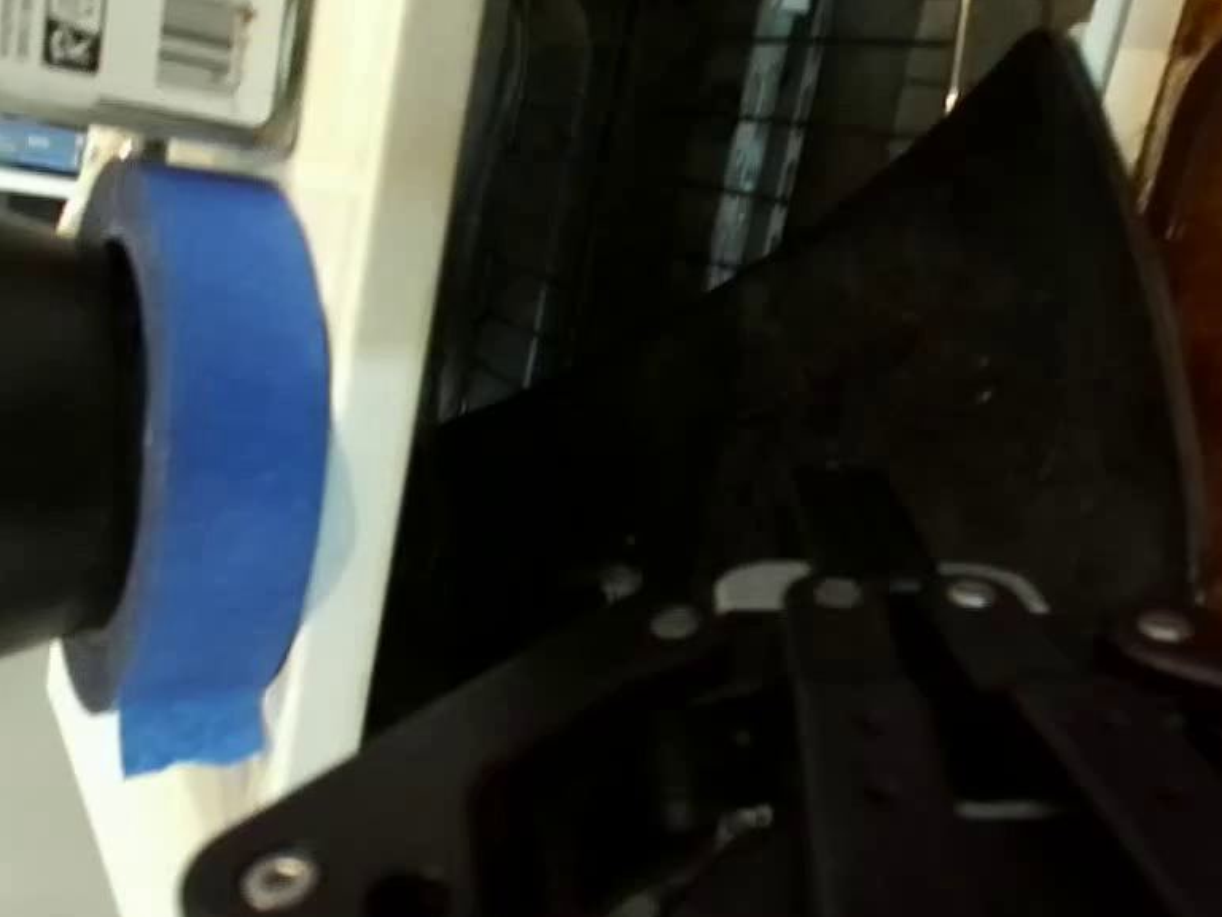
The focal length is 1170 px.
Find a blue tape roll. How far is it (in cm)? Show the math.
Location: (182, 661)
Endpoints: (188, 760), (211, 173)
Span in the image = sqrt((211 - 188)^2 + (760 - 173)^2) = 587 px
Actual span ≈ 10.3 cm
Depth = focal length * actual span / span in the image = 1170 * 10.3 / 587 = 20.5 cm
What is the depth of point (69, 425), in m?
0.190
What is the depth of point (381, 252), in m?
0.189
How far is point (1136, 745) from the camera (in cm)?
9.5
